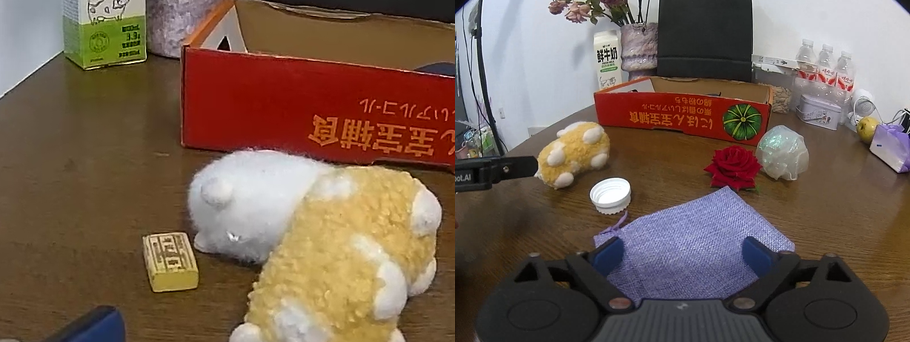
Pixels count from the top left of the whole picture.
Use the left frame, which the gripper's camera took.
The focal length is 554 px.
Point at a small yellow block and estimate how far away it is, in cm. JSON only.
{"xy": [170, 271], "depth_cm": 23.6}
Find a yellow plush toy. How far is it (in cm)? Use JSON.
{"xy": [350, 273], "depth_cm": 18.5}
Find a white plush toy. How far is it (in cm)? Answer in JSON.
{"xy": [250, 210], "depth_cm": 24.1}
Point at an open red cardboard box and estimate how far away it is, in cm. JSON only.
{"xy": [401, 129], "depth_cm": 36.3}
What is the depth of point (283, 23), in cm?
55.3
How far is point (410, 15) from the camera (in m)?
0.559
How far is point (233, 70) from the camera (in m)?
0.346
